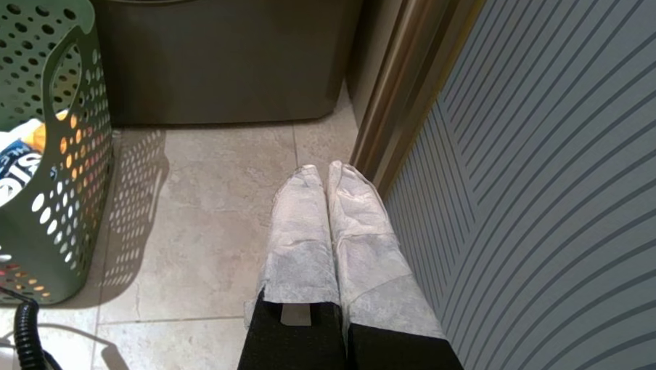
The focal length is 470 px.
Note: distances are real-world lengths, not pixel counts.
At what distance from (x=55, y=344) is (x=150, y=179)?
315 mm

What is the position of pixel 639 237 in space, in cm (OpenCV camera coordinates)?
(13.8, 2.3, 22.0)

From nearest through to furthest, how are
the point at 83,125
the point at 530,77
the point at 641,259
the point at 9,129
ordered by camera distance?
the point at 641,259 < the point at 530,77 < the point at 83,125 < the point at 9,129

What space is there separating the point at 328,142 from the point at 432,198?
53.7 cm

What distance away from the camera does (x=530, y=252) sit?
29.0cm

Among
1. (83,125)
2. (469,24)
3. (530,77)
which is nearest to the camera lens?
(530,77)

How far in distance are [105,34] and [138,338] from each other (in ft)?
1.527

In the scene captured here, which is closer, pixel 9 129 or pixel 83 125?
pixel 83 125

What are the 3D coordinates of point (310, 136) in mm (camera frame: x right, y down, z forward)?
(-39, -99, 946)

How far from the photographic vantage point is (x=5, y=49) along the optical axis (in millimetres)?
676

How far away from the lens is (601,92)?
239mm

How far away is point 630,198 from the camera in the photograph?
0.732ft

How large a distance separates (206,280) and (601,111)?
625 mm

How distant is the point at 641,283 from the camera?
219mm

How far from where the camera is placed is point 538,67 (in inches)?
11.11

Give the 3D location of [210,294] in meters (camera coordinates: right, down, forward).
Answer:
(-0.188, 0.173, 0.723)

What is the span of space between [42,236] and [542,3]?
21.22 inches

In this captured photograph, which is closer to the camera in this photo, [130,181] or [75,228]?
[75,228]

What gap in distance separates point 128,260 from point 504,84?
2.078ft

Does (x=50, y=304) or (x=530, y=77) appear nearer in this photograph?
(x=530, y=77)

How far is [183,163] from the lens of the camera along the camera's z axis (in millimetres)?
854

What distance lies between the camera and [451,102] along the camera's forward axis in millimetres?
387

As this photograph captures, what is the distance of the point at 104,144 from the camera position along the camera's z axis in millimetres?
720
